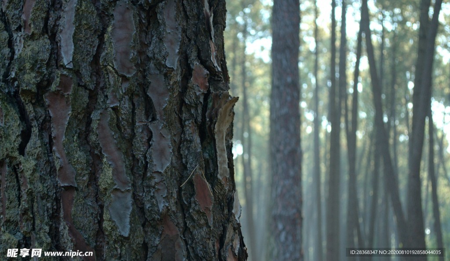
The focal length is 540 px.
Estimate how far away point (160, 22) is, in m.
0.702
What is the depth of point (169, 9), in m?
0.703
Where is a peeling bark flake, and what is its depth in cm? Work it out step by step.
Position in the image: (59, 128)
Endpoints: (61, 74), (64, 185)
Span in pixels = sqrt((64 - 61)**2 + (185 - 74)**2) = 111 px
Real span ~ 14.0 cm
Depth = focal length * real span / span in pixels = 540 * 14.0 / 111 = 68.1 cm
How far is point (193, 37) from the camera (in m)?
0.711
